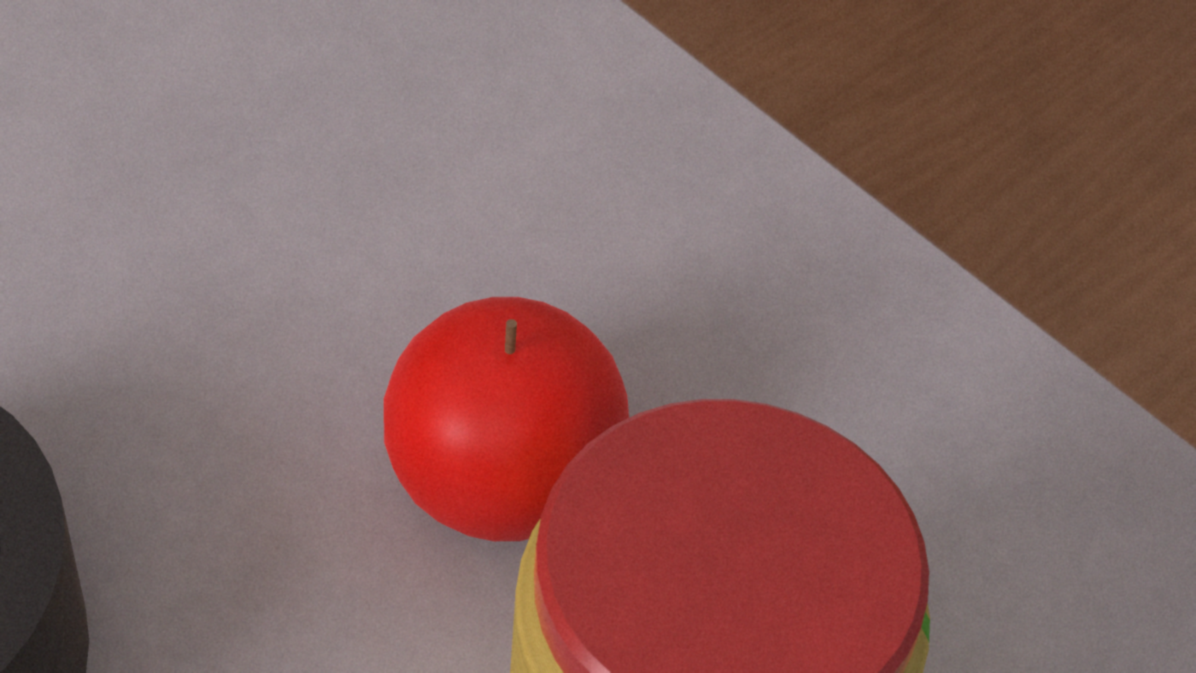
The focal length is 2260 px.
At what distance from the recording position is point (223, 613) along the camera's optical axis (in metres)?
0.546

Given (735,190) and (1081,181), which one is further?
(1081,181)

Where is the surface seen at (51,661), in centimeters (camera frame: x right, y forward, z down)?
(-12.1, 50.3, 7.2)

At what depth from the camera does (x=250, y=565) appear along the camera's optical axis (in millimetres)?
555

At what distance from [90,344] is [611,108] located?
0.545 feet

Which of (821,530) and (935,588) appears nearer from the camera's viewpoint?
(821,530)

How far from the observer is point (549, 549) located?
0.450 m

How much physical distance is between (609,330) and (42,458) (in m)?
0.163

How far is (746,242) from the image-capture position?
0.629 meters

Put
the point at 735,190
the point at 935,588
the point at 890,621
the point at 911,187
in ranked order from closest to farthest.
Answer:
the point at 890,621 < the point at 935,588 < the point at 735,190 < the point at 911,187

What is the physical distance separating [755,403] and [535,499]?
76 millimetres

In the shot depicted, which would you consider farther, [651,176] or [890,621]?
[651,176]

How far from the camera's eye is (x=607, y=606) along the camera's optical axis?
443mm

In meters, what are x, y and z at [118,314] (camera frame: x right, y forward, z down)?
(-0.127, 0.600, -0.006)

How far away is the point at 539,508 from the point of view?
1.748 feet

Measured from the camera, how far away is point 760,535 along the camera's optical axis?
45.5cm

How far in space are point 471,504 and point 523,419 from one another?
0.025m

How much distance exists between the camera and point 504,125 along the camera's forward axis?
2.135 ft

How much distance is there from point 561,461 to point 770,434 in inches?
2.88

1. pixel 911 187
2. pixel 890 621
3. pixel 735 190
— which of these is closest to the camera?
pixel 890 621

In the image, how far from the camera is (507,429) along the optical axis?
52.4 centimetres

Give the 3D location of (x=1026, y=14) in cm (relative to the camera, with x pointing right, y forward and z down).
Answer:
(35.2, 185.9, -26.5)

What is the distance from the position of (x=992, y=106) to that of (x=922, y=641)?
137.3cm
